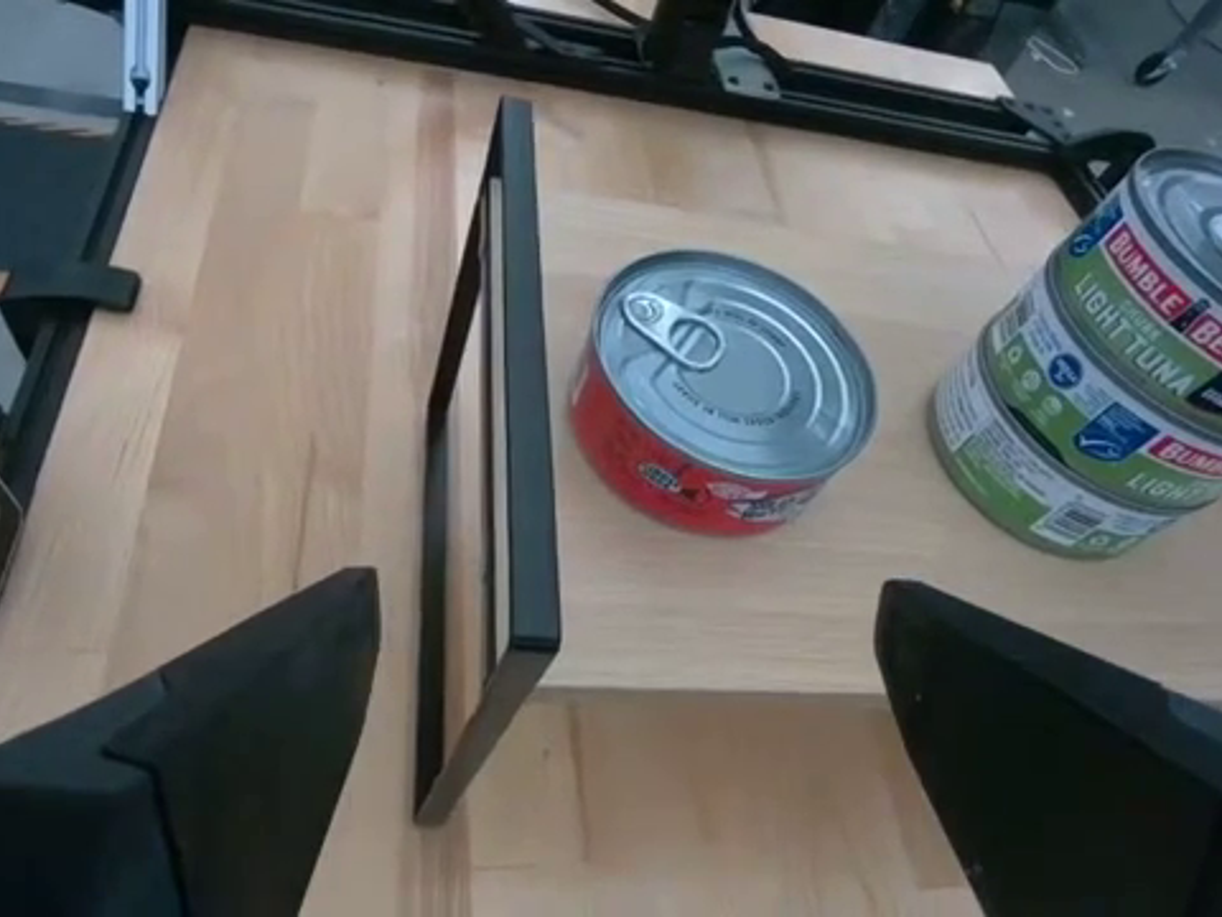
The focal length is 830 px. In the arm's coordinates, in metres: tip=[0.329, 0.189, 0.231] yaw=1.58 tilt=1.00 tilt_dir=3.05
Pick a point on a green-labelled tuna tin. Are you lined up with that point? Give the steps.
Green-labelled tuna tin: at (1022, 487)
Going straight down, the gripper lands at: (489, 901)
Error right in the picture: about 0.146 m
Error up in the picture: about 0.094 m
Picture right, in the arm's axes = (cos(yaw), sin(yaw)) = (cos(1.58), sin(1.58)) = (-0.009, 1.000)
Picture up, in the arm's axes = (-sin(yaw), cos(yaw)) = (-1.000, -0.009)
Move = error right * picture right + error up * picture up = 0.146 * (-0.009, 1.000) + 0.094 * (-1.000, -0.009) = (-0.095, 0.145) m
Target = tip + move = (0.329, 0.189) + (-0.095, 0.145) = (0.234, 0.334) m
Length of the move = sqrt((-0.095)^2 + 0.145^2) = 0.173 m
Lined up (within 0.02 m)? 0.173 >= 0.02, so no
